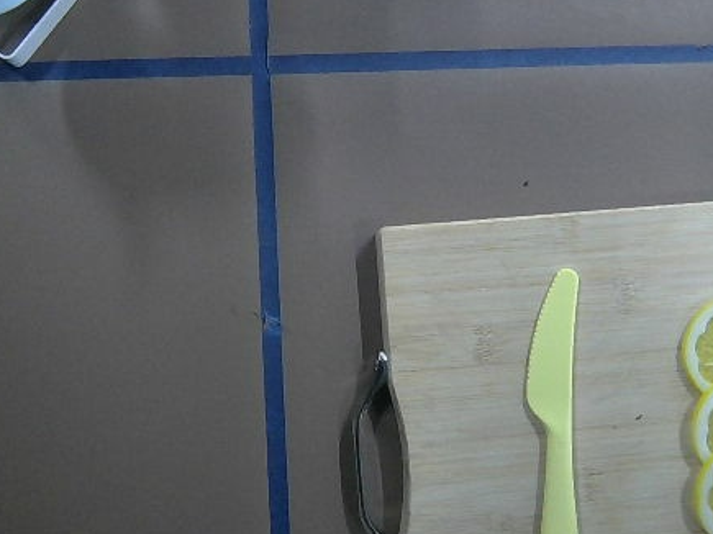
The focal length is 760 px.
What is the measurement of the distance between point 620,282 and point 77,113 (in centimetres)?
28.7

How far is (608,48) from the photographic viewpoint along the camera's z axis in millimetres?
409

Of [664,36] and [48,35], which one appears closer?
[48,35]

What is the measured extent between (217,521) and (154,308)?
0.111 m

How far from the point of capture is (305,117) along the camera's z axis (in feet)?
1.293

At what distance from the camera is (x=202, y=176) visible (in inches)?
15.26

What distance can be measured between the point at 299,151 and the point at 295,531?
7.58 inches

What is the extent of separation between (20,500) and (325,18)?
11.28 inches

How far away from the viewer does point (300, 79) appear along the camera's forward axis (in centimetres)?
39.5

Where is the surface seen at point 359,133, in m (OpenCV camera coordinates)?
(0.002, -0.069, 0.396)

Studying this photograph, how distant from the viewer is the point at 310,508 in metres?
0.380

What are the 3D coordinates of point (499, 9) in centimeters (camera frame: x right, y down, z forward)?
(7.5, -13.6, 40.6)

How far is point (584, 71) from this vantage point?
1.335 feet

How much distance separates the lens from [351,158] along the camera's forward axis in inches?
15.53

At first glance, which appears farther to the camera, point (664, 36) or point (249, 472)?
point (664, 36)

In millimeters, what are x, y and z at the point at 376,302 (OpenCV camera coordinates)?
(10, 18, 390)

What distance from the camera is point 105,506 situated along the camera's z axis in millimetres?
372

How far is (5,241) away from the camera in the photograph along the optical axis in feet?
1.237

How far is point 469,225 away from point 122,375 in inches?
7.46

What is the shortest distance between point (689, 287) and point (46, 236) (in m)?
0.325
